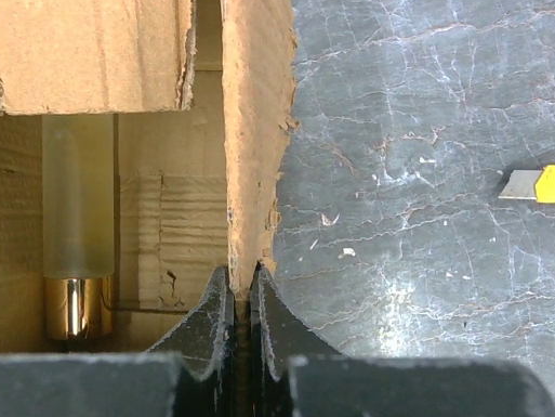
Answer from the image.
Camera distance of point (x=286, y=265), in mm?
285 mm.
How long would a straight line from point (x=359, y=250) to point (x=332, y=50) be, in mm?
133 mm.
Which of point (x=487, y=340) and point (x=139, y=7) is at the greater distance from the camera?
Point (x=487, y=340).
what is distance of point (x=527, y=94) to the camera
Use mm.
273 mm.
